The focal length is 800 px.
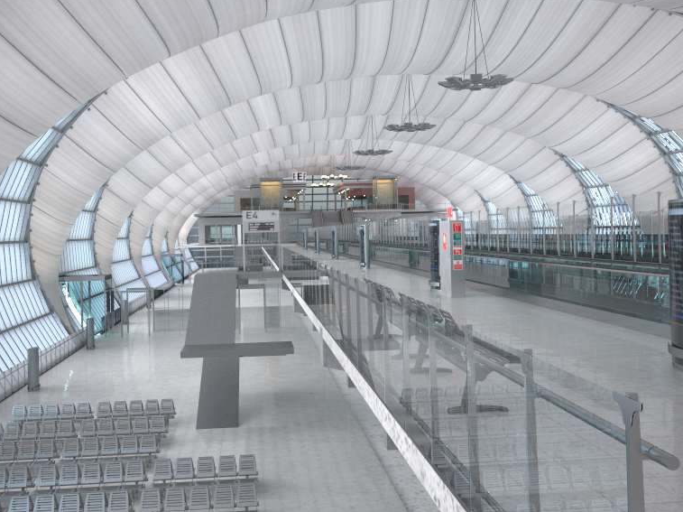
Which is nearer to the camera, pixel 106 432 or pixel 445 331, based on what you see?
pixel 445 331

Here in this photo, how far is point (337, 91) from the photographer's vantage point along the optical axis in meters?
63.8

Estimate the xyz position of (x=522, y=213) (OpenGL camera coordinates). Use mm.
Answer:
(4990, 1170, -22020)

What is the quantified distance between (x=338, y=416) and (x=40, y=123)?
15.8m

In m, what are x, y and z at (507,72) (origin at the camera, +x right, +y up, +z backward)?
(10.78, 11.90, -51.62)

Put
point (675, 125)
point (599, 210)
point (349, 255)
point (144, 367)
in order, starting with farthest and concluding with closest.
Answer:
point (675, 125), point (349, 255), point (144, 367), point (599, 210)

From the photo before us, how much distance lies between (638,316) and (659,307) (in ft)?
2.28

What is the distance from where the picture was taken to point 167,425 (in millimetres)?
26255

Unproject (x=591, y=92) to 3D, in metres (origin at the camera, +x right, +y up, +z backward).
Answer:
(16.80, 10.98, -53.52)

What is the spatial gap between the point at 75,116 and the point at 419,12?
19.7 m

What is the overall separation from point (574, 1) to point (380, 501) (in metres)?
33.5

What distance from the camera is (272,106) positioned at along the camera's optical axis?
210 ft

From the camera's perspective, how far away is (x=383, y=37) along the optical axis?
150 feet

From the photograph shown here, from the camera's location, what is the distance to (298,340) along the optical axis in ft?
161

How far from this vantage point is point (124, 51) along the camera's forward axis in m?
29.4

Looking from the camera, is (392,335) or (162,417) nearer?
(392,335)

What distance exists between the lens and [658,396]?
7.55 m

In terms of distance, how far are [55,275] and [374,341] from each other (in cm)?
4454

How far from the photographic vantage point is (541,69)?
50.3 m

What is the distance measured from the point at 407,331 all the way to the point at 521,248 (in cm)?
1664

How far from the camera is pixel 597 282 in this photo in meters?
13.8

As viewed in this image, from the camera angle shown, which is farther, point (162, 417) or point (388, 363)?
point (162, 417)

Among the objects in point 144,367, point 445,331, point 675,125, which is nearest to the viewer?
point 445,331
